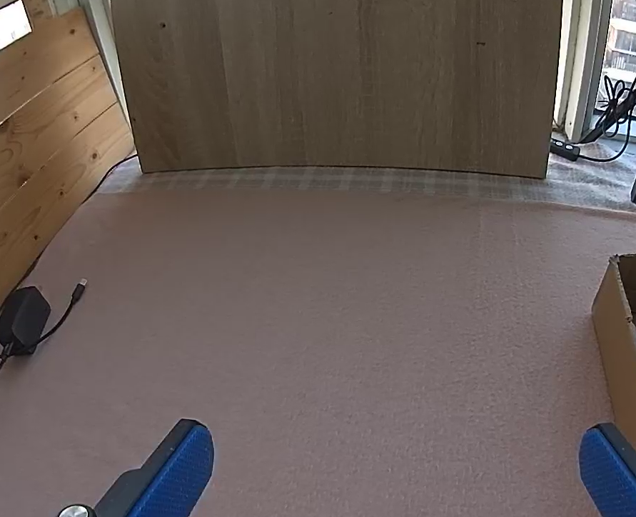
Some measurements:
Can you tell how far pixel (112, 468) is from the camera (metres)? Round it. 0.29 metres
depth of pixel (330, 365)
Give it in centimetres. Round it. 32 centimetres
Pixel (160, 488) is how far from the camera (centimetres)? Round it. 8 centimetres
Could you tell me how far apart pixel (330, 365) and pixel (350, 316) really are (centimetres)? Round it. 5 centimetres
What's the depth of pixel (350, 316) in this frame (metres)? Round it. 0.35 metres
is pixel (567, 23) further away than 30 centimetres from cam yep
